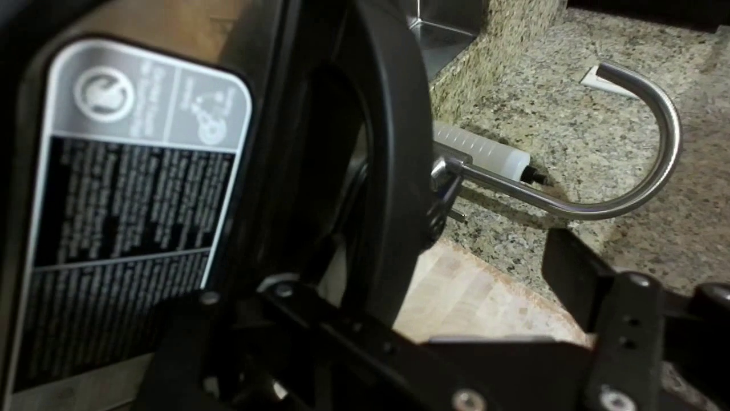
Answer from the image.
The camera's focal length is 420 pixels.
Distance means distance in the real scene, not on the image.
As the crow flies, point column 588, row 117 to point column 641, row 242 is 0.272 metres.
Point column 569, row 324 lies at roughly 0.482 metres from the camera.
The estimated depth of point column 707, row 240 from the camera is 0.576 metres.
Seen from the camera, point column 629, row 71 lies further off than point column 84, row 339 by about 0.436 metres.
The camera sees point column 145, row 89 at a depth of 0.091 metres.
